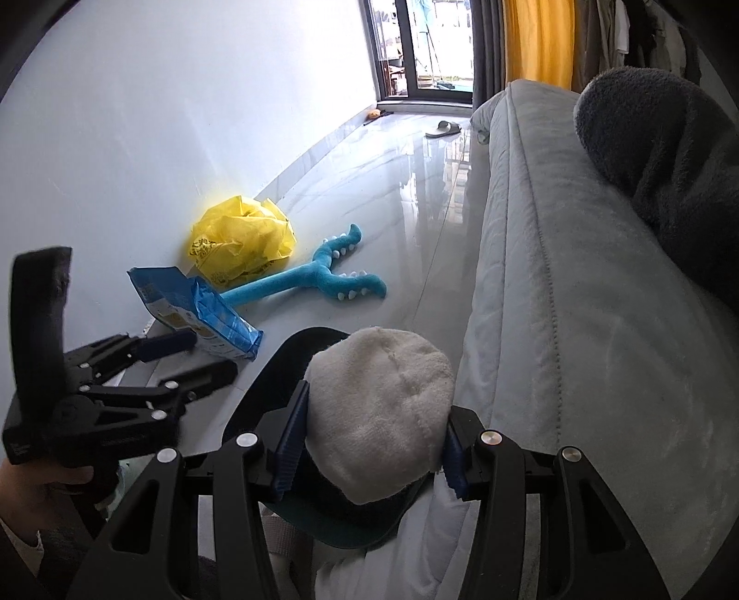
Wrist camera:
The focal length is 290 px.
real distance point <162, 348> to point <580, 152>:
20.6 inches.
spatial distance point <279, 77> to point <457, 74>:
54.9 inches.
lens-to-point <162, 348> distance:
7.1 inches.
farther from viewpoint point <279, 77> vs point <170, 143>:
Point <279, 77>.
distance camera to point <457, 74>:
57.1 inches.
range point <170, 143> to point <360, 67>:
57.9 inches.
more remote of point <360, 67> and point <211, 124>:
Point <360, 67>.
